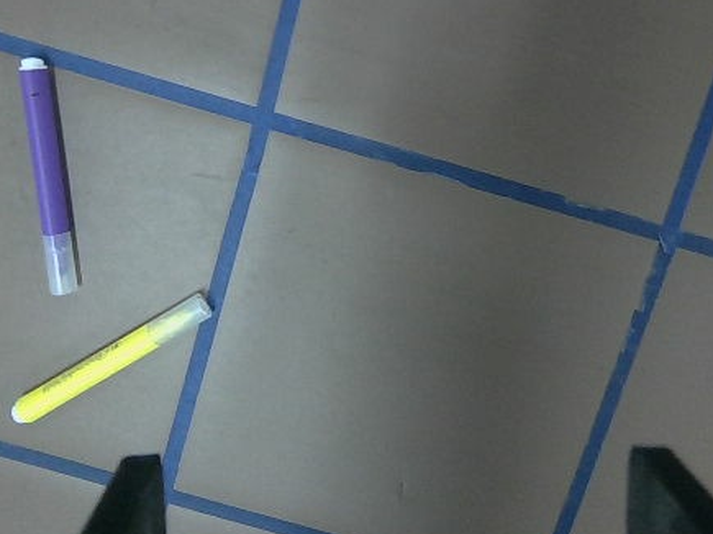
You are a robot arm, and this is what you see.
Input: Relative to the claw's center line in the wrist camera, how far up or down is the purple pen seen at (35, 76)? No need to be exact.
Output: 93 millimetres up
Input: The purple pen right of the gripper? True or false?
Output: false
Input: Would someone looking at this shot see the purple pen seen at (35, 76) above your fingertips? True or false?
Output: true
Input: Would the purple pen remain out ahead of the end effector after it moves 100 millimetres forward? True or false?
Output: true
